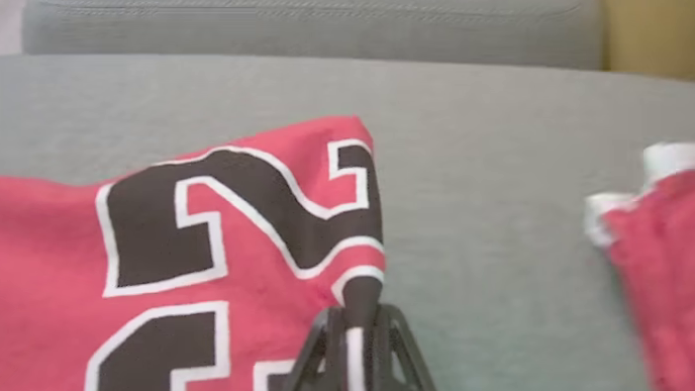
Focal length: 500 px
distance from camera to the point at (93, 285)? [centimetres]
14.6 cm
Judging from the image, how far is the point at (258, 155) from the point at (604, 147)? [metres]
0.179 m
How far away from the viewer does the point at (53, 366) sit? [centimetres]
13.0 cm
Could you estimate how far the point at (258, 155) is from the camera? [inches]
5.8 in
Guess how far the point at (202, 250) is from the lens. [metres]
0.143 m
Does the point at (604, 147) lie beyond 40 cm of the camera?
nope
